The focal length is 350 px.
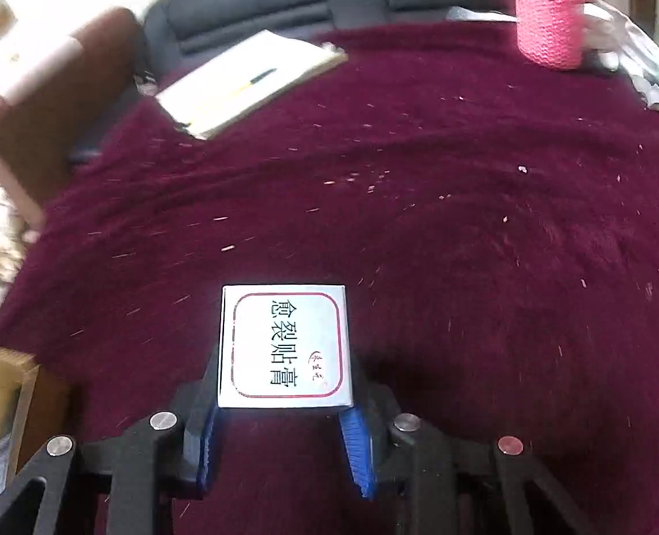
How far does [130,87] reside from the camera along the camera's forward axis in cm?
117.3

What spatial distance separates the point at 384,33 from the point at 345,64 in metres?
0.095

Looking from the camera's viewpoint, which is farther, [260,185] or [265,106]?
[265,106]

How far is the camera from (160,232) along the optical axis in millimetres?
237

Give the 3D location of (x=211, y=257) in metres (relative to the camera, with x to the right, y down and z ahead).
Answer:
(-0.073, -0.006, 0.210)

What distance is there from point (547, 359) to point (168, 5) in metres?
1.542

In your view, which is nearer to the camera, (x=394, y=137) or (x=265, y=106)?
(x=394, y=137)

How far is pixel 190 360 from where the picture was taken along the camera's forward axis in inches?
6.73

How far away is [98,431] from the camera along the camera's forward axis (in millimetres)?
152

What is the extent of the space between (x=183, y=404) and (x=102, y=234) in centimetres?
23.9

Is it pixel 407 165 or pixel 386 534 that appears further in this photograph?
pixel 407 165

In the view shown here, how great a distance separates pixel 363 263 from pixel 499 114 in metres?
0.173

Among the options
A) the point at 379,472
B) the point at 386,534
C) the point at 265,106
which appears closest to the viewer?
the point at 379,472

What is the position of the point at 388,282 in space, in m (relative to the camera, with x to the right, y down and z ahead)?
(0.030, 0.007, 0.175)

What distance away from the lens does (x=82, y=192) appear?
301 mm

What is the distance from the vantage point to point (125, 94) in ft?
3.716

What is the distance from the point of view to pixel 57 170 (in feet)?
3.072

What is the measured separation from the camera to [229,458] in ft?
0.451

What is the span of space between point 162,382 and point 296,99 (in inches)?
10.54

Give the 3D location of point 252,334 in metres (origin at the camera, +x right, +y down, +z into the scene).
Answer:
(-0.021, 0.018, 0.093)

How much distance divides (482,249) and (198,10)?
1345 millimetres

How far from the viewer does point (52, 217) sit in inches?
11.52

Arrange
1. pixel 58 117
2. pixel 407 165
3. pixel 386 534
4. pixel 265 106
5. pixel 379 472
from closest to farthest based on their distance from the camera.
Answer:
pixel 379 472
pixel 386 534
pixel 407 165
pixel 265 106
pixel 58 117
